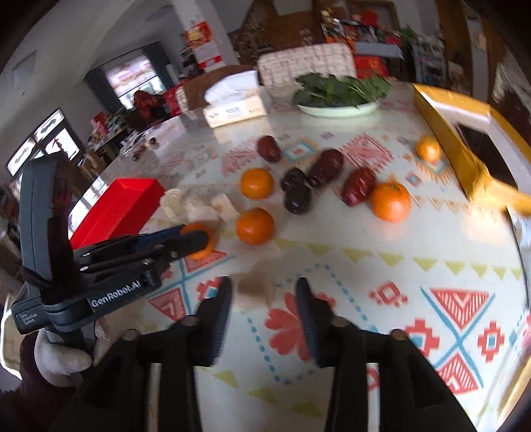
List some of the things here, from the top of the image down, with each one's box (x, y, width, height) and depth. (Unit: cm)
- patterned chair: [258, 43, 98, 45]; 67.7 cm
- green leafy vegetable: [293, 73, 98, 34]; 29.7 cm
- white tissue box: [203, 87, 69, 41]; 36.6 cm
- pale green plate: [297, 101, 81, 17]; 27.2 cm
- dark red date: [257, 136, 24, 27]; 24.9 cm
- dark purple fruit: [307, 149, 37, 39]; 18.9 cm
- dark purple fruit: [280, 167, 26, 25]; 19.6 cm
- dark red date: [341, 167, 35, 40]; 16.3 cm
- red open box: [70, 178, 95, 71]; 34.2 cm
- dark purple fruit: [284, 183, 28, 32]; 17.8 cm
- white food cube: [159, 188, 26, 32]; 24.5 cm
- white food cube: [184, 192, 35, 37]; 19.3 cm
- white food cube: [210, 193, 29, 29]; 19.6 cm
- white food cube: [231, 271, 45, 40]; 15.9 cm

